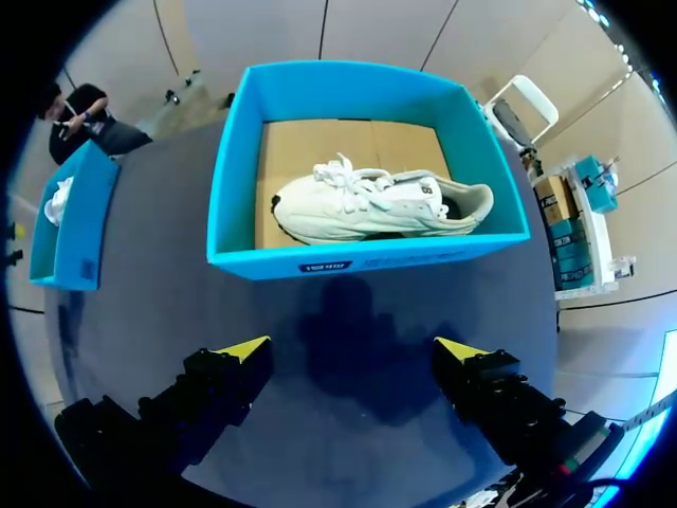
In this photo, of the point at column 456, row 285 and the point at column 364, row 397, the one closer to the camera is the point at column 364, row 397.
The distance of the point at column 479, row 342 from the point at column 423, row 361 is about 12.0 cm.
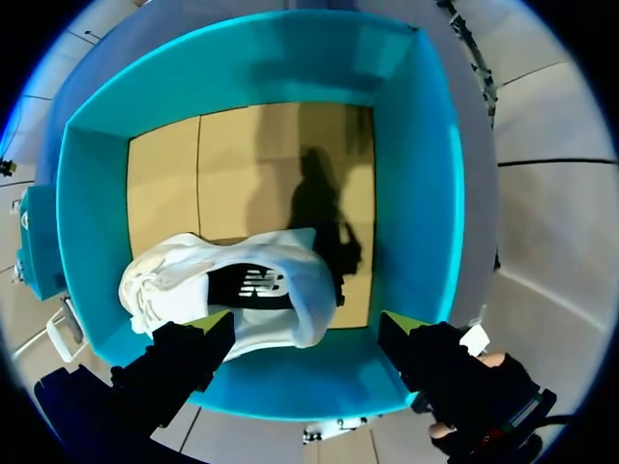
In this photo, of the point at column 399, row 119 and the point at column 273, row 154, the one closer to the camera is the point at column 399, row 119.
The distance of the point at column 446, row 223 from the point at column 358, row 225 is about 13.1 cm.
